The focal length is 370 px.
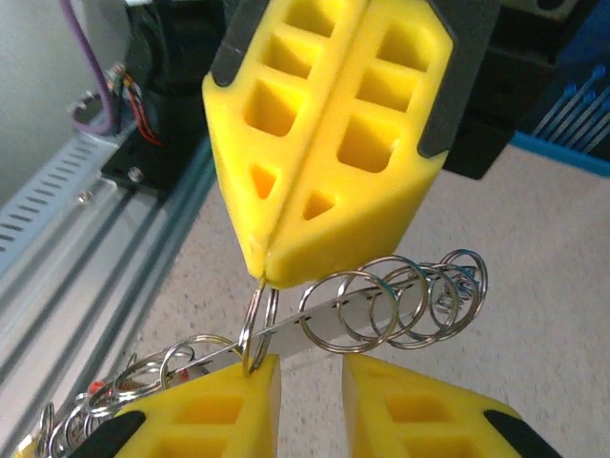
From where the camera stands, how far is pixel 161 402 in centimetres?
6.8

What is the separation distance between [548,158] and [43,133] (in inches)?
29.25

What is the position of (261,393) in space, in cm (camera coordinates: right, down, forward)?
(-0.9, 3.1, 7.1)

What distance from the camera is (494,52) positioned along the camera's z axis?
10.1cm

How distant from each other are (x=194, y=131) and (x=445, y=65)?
0.374 metres

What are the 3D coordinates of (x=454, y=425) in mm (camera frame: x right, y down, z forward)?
(24, 31, 60)

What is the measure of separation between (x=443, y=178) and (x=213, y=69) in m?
0.493

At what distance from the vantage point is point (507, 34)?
0.336ft

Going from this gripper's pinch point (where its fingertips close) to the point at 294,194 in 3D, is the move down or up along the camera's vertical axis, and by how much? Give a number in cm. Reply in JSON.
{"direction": "up", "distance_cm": 4.2}

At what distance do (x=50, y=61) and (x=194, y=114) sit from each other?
23.1cm

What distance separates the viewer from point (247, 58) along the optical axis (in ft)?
0.243

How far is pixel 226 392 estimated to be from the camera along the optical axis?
7.2 centimetres

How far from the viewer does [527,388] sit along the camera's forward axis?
1.112 feet

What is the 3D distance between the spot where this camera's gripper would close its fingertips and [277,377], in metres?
0.009

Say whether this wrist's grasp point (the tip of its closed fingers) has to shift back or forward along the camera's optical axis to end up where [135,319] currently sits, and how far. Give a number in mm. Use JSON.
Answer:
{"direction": "forward", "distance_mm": 198}

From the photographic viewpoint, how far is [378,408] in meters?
0.065

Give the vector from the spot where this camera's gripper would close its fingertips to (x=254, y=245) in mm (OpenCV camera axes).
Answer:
(-11, -32, -25)

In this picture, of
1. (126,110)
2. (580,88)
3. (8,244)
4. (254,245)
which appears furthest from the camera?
(580,88)

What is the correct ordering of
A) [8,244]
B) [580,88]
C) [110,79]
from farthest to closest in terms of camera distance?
[580,88], [110,79], [8,244]

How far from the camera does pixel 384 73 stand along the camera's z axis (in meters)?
0.073

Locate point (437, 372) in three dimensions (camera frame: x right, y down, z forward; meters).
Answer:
(0.114, 0.122, 0.325)

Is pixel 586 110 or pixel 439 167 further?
pixel 586 110

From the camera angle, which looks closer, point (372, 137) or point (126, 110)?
point (372, 137)

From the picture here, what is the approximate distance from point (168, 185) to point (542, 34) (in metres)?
0.337

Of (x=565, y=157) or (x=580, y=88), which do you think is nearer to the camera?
(x=580, y=88)

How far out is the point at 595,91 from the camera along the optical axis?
0.623 metres

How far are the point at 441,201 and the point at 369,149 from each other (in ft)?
1.447
